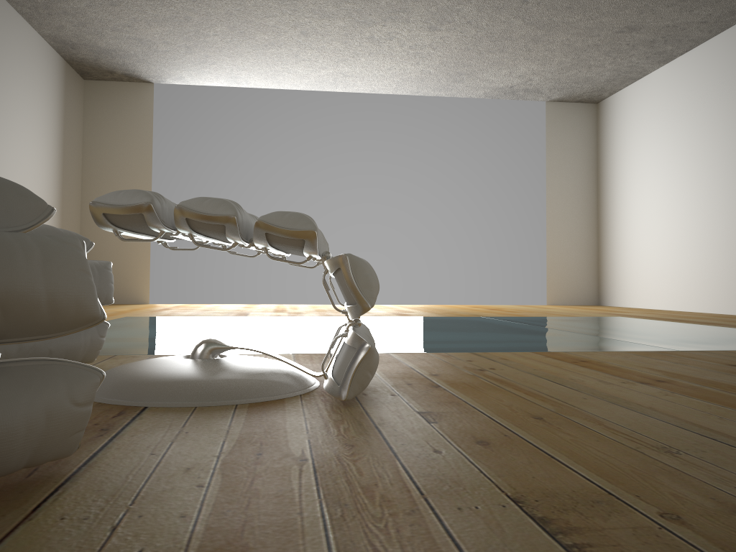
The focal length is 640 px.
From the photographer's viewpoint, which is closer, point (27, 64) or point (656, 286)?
point (27, 64)

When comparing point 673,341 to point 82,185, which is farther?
point 82,185

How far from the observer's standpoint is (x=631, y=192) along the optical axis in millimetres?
6966

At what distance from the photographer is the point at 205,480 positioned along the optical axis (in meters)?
0.78

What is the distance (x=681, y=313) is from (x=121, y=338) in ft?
15.5

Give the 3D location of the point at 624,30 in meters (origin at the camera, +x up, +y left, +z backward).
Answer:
(1.96, -2.23, -5.52)

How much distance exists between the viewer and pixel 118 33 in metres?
5.66

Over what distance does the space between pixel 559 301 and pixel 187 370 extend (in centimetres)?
678

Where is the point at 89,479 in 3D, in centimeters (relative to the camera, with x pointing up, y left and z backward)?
(-27, 34, -78)

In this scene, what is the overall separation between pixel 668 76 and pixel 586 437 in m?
6.28

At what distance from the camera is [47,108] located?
591 cm

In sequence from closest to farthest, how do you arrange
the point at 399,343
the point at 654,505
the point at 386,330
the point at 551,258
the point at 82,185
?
the point at 654,505 < the point at 399,343 < the point at 386,330 < the point at 82,185 < the point at 551,258

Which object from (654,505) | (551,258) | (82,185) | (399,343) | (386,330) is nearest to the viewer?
(654,505)

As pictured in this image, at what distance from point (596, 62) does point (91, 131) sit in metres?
5.36

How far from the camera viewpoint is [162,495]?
0.72 m

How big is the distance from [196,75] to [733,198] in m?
5.32

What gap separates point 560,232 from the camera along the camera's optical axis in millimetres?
7626

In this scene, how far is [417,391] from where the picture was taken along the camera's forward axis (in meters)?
1.43

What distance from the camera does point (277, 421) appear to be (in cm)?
111

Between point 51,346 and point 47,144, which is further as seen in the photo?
point 47,144

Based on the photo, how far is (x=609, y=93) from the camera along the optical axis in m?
7.32

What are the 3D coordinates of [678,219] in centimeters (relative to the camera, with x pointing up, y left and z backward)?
(36, -298, -613)

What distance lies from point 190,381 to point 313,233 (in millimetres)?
398
